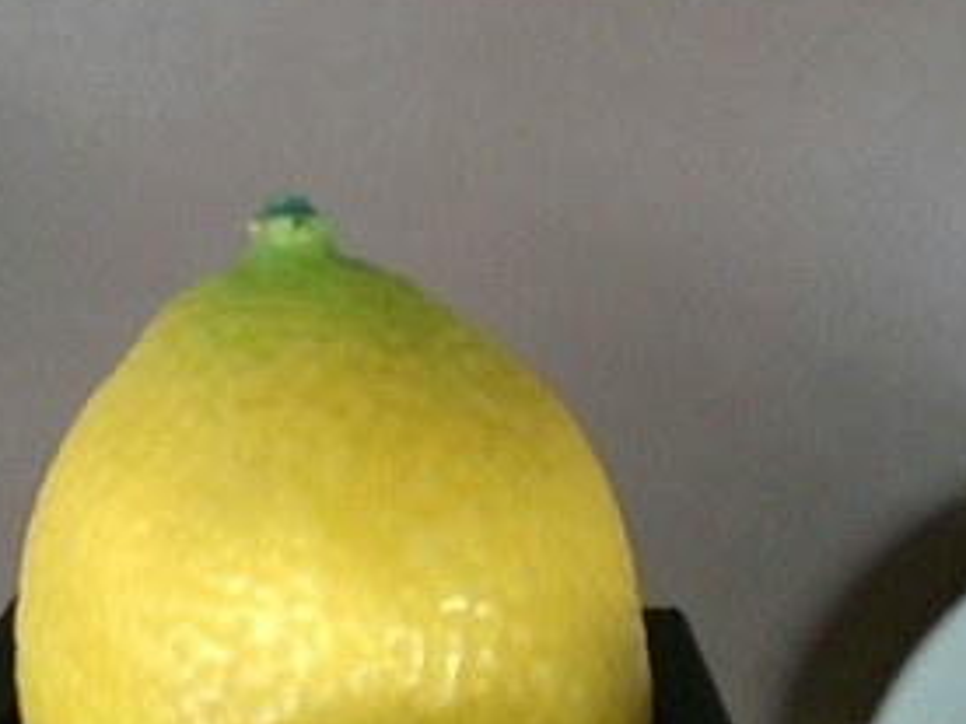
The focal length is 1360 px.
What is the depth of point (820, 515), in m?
0.36
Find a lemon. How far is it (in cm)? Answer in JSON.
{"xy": [334, 662], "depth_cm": 11.1}
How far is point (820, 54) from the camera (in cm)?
35.2
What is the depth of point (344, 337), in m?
0.13
